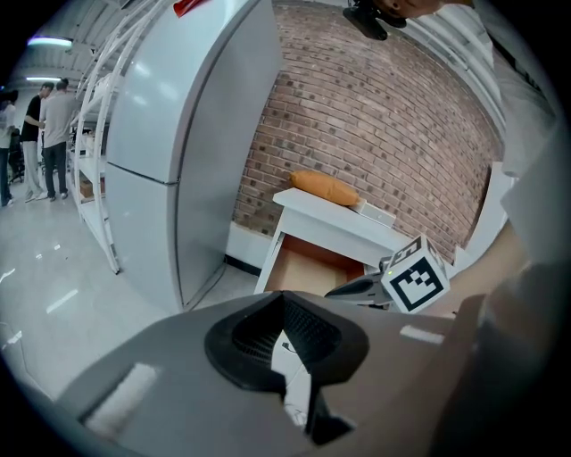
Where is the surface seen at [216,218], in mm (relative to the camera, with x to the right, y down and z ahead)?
(-360, -46, 684)

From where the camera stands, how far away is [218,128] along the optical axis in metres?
0.394

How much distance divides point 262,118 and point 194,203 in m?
0.684

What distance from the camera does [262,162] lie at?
810mm

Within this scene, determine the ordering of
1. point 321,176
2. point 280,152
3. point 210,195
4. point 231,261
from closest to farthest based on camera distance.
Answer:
point 210,195
point 321,176
point 280,152
point 231,261

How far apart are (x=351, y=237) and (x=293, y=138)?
28.08 inches

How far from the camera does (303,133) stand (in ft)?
2.362

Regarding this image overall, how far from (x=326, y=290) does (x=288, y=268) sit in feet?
0.495

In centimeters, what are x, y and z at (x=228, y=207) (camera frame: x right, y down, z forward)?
(-33.5, -11.9, 79.5)

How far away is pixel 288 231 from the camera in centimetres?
34.9

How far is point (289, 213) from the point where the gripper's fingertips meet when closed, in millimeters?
238

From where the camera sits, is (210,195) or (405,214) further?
(405,214)

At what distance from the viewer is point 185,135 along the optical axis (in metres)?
0.278

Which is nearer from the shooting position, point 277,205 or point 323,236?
point 323,236

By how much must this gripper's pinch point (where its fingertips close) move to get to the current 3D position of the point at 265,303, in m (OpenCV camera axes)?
(-0.020, 0.000, -0.025)

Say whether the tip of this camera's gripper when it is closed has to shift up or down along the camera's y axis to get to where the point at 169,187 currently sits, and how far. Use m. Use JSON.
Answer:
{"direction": "up", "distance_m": 0.161}

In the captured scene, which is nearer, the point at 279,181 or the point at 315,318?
the point at 315,318

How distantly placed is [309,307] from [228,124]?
0.628m

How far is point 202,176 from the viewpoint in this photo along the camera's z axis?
1.446 feet

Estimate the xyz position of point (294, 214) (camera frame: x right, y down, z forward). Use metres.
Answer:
(0.029, -0.030, 0.330)

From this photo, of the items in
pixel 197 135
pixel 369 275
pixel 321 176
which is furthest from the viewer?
pixel 321 176

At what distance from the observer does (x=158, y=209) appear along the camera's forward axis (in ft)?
1.044

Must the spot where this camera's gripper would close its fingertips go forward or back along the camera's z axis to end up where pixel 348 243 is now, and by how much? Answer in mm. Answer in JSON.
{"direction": "forward", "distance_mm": 222}

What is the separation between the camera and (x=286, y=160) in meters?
0.789

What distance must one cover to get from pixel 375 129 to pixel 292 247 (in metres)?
0.891

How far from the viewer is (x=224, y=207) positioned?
28.88 inches

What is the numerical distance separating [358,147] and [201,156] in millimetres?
843
